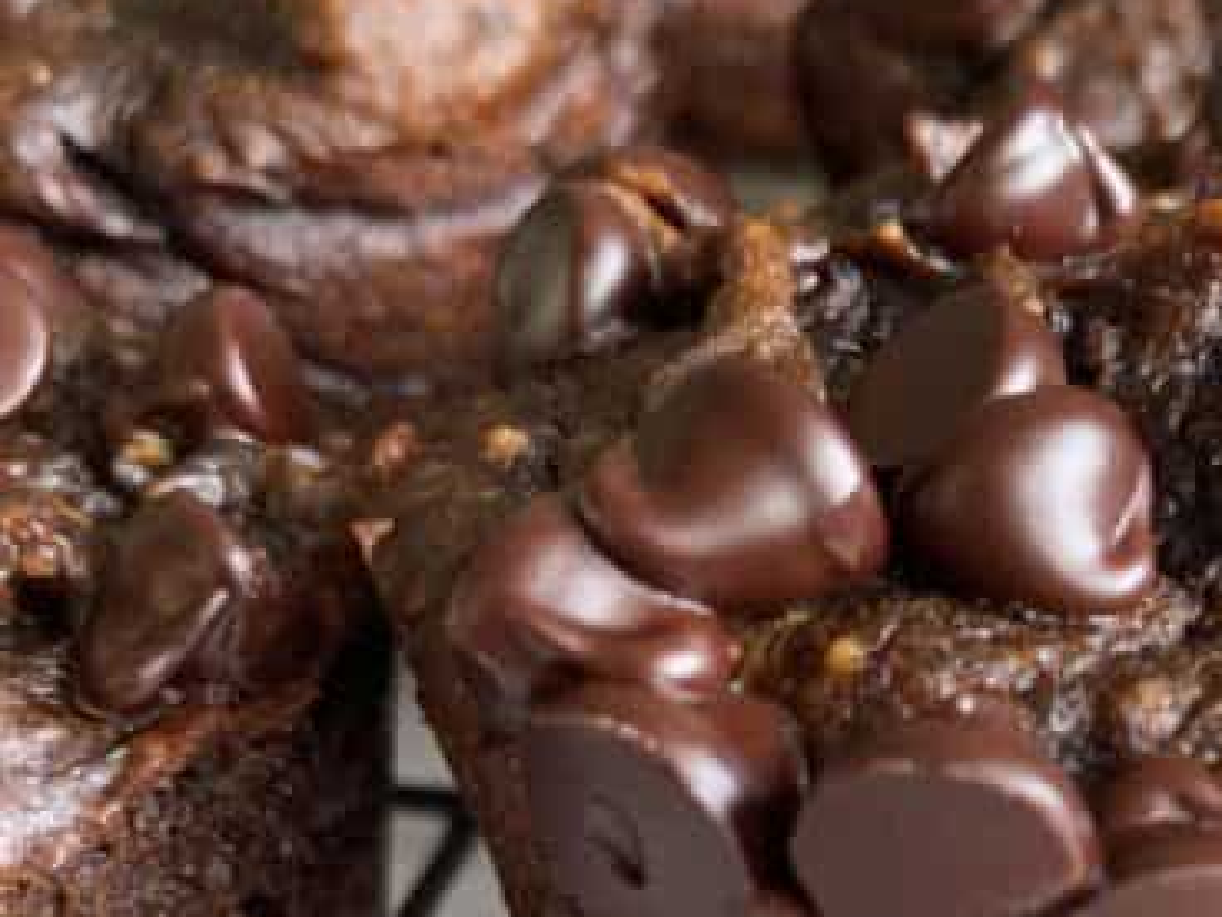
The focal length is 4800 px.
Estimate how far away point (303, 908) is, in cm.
20.0
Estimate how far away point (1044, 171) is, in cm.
19.5
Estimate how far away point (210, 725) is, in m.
0.190
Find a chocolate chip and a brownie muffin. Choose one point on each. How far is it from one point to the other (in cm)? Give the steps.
Chocolate chip: at (941, 838), depth ≈ 16.8 cm
Brownie muffin: at (1134, 722), depth ≈ 17.7 cm
Offset in the image plane ≈ 0.8 cm
Depth offset = 17.7 - 16.8 = 0.9 cm
Distance = sqrt(offset in the image plane^2 + depth offset^2) = sqrt(0.8^2 + 0.9^2) = 1.2 cm
